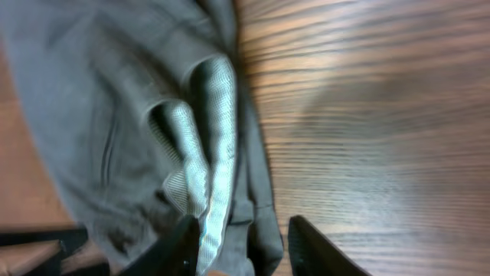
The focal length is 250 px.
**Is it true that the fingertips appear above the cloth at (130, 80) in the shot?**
no

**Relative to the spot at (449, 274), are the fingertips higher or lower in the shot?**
higher

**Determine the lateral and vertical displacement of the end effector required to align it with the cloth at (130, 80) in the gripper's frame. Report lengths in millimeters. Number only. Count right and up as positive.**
(-86, 32)

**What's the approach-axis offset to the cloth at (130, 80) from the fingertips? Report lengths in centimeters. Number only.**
11.7

